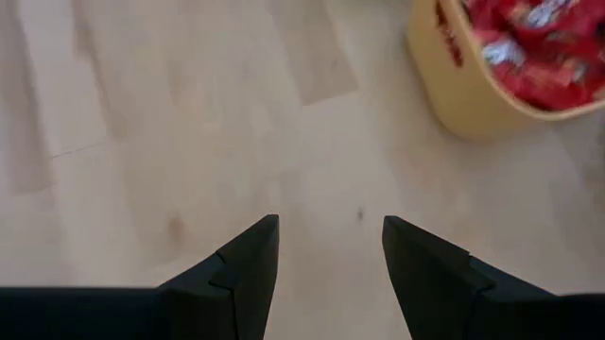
For alignment with the yellow bin @ (479, 111), how should the TCP move across and up or down in its own frame?
1: left: 3.9 inches; up: 1.0 inches 2: left: 3.9 inches; down: 1.0 inches 3: right: 3.9 inches; down: 1.0 inches 4: right: 3.9 inches; up: 1.0 inches
4: right: 3.9 inches; up: 1.0 inches
Looking down the gripper's axis, how far ahead of the tips is the yellow bin @ (479, 111)?
1: 3.7 inches 2: 7.7 inches
1: 3.7 inches
